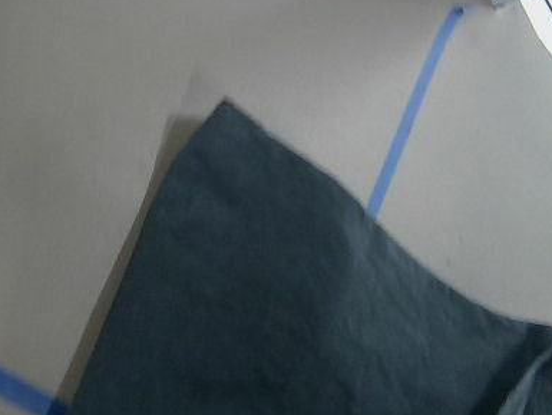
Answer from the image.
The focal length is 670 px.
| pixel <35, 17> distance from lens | 28.4 cm |
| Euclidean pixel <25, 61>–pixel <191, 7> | 9.4 cm |
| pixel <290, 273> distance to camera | 35.4 cm |
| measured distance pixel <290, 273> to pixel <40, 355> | 13.6 cm |
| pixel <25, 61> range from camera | 27.8 cm |
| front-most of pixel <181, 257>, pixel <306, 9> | pixel <181, 257> |
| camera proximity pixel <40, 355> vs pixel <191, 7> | pixel <40, 355> |
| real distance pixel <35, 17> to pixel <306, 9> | 16.0 cm |
